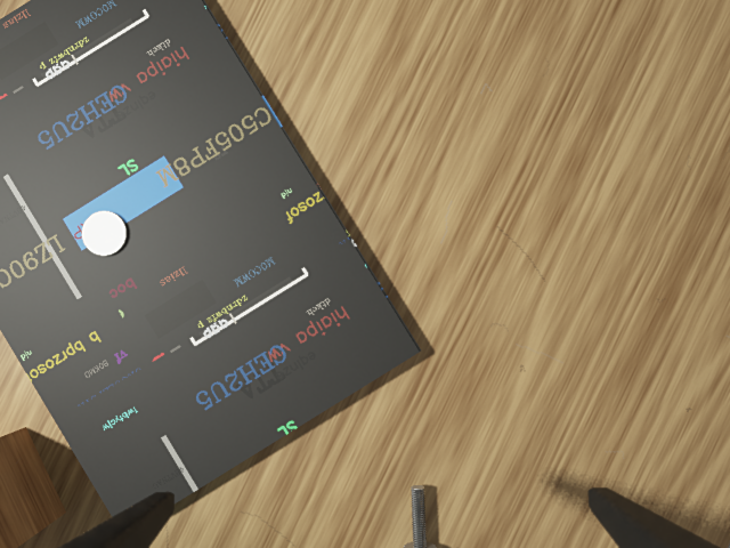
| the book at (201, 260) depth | 28.5 centimetres |
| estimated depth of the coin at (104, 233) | 28.4 centimetres |
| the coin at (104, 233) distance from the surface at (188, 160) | 4.8 centimetres |
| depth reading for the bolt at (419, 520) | 28.1 centimetres |
